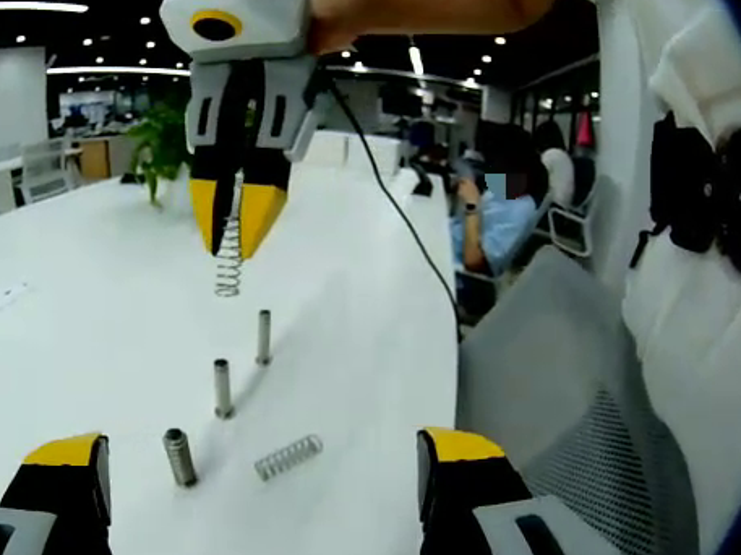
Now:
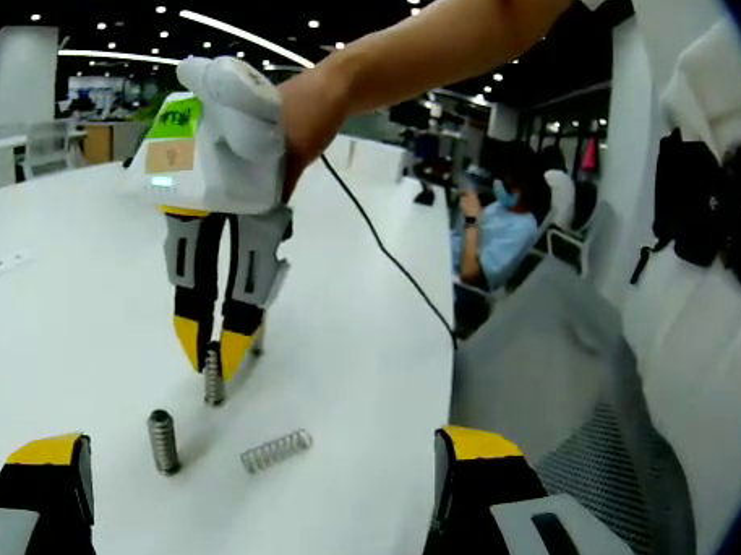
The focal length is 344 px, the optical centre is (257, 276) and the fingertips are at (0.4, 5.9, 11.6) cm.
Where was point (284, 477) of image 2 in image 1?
[296, 482]
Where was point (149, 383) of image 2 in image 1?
[163, 403]
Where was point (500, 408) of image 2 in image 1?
[506, 398]
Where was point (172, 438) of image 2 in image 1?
[187, 453]
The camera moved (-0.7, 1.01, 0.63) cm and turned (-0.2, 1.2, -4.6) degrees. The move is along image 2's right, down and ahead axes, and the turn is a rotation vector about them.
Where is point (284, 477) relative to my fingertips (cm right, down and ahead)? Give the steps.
Same point in image 1: (296, 482)
Lens distortion: large, but it mostly cancels out here
With the camera's turn undone = (296, 482) rotated by (0.2, -1.2, 4.6) degrees = (272, 482)
Shift in x = 272 − 284 = -12 px
Pixels from centre = 272 − 257 = 15 px
Depth = (focal length × move right − pixels from centre × move ahead) / shift = (344 × (-0.7) − 15 × 0.63) / (-12) = (-240.8 − 9.45) / (-12) = -250.25 / (-12) = 20.9 cm
Right of the camera ≈ 1.9 cm
Down from the camera ≈ 13.9 cm
Offset = (right, down, depth) − fingertips = (1.9, 13.9, 20.9) − (0.4, 5.9, 11.6) = (1.5, 8.0, 9.3) cm
Would closing now pinch that exact spot? no
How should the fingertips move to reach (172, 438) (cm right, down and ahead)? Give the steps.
Same point in image 1: (187, 453)
Lens distortion: too large to triangulate
Estimated depth ≈ 19.2 cm
Right of the camera ≈ -5.2 cm
Down from the camera ≈ 10.0 cm
Offset = (right, down, depth) − fingertips = (-5.2, 10.0, 19.2) − (0.4, 5.9, 11.6) = (-5.6, 4.1, 7.6) cm
Would closing now pinch that exact spot? no
